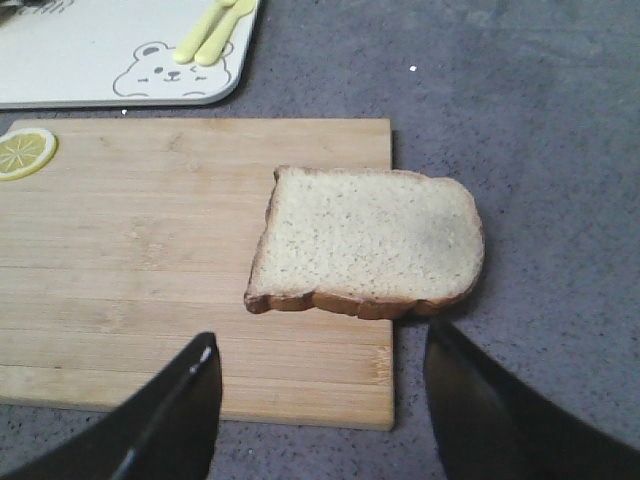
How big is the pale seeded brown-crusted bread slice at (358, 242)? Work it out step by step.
Physical size ≈ 13.7 cm
Opposite edges: (261, 237), (483, 249)
Size in pixels = √((483 − 261)² + (249 − 237)²) = 222 px
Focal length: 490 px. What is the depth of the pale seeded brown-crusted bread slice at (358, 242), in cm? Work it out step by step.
Distance from the camera = focal length × physical size ÷ size in pixels = 490 × 13.7 ÷ 222 = 30.2 cm
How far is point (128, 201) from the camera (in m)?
0.37
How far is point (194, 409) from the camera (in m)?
0.09
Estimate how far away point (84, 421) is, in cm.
28.6
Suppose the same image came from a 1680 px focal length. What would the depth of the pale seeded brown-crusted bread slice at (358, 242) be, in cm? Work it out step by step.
Distance from the camera = focal length × physical size ÷ size in pixels = 1680 × 13.7 ÷ 222 = 103.7 cm
